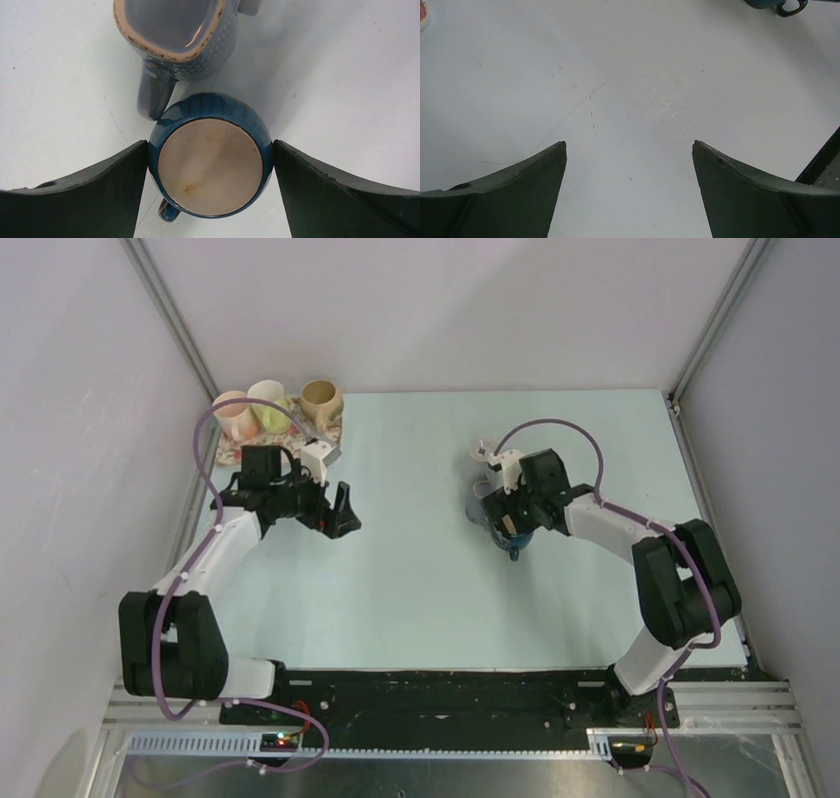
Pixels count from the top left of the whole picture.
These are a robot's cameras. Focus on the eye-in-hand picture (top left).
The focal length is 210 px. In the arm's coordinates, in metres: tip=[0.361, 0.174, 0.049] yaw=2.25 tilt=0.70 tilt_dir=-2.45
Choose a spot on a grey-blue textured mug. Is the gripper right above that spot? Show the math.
Grey-blue textured mug: pixel (173, 29)
Where the gripper would land: (211, 144)
Error right in the image ≈ -0.014 m
Error up in the image ≈ 0.064 m
Image right, in the arm's axes = (cos(yaw), sin(yaw)) = (cos(2.25), sin(2.25)) = (-0.628, 0.778)
Image up, in the arm's axes = (-sin(yaw), cos(yaw)) = (-0.778, -0.628)
Move = error right × image right + error up × image up = -0.014 × (-0.628, 0.778) + 0.064 × (-0.778, -0.628) = (-0.041, -0.051) m
Goal = tip + move = (0.361, 0.174) + (-0.041, -0.051) = (0.320, 0.123) m
Distance to move = √((-0.041)² + (-0.051)²) = 0.065 m
Lined up (within 0.02 m)? 0.065 ≥ 0.02, so no
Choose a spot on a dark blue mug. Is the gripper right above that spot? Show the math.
Dark blue mug: pixel (210, 166)
Where the gripper would land: (211, 144)
Error right in the image ≈ 0.001 m
Error up in the image ≈ -0.006 m
Image right, in the arm's axes = (cos(yaw), sin(yaw)) = (cos(2.25), sin(2.25)) = (-0.628, 0.778)
Image up, in the arm's axes = (-sin(yaw), cos(yaw)) = (-0.778, -0.628)
Move = error right × image right + error up × image up = 0.001 × (-0.628, 0.778) + (-0.006) × (-0.778, -0.628) = (0.004, 0.005) m
Goal = tip + move = (0.361, 0.174) + (0.004, 0.005) = (0.365, 0.179) m
Distance to move = √(0.004² + 0.005²) = 0.006 m
Lined up (within 0.02 m)? 0.006 < 0.02, so yes
